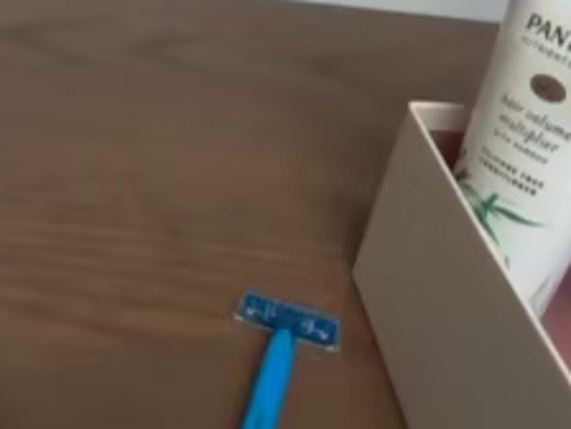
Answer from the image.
From the lens, the surface at x=57, y=139 is about 41.3 centimeters away.
The z-distance from the camera to the surface at x=100, y=325 is 32.4 centimeters.
The surface at x=123, y=80 lies at roughly 47.3 centimeters from the camera.
In this image, the depth of the surface at x=508, y=338 is roughly 24.8 centimeters.
